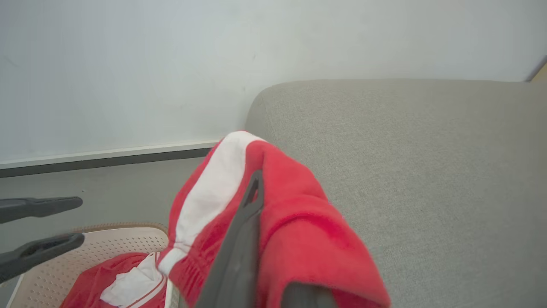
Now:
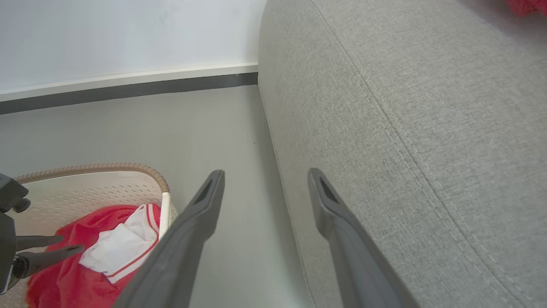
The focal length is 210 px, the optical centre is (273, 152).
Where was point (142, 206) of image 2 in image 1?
[152, 253]
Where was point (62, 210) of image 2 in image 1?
[88, 256]
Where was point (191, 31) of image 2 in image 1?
[197, 119]
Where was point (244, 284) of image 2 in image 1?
out of view
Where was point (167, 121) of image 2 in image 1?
[172, 182]
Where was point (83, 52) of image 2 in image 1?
[114, 131]
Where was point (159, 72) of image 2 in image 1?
[169, 144]
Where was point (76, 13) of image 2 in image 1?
[116, 107]
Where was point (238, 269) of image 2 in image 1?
out of view
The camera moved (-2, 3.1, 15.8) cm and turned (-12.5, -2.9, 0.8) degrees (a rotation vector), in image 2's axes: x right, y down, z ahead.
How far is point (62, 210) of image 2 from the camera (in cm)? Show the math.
Same point in image 1: (88, 256)
Lens distortion: too large to triangulate
Estimated depth ≈ 33.6 cm
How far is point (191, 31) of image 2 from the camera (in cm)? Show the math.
Same point in image 1: (197, 119)
Lens distortion: small
With the camera's turn undone = (197, 119) rotated by (12.5, 2.9, -0.8) degrees = (204, 72)
Shift in y = 72 − 31 = 41 px
Pixels from centre = 72 − 152 = -80 px
Depth = (focal length × move down − pixels from centre × move ahead) / shift = (210 × 3.1 − (-80) × 15.8) / 41 = (651 − (-1264)) / 41 = 1915 / 41 = 46.7 cm
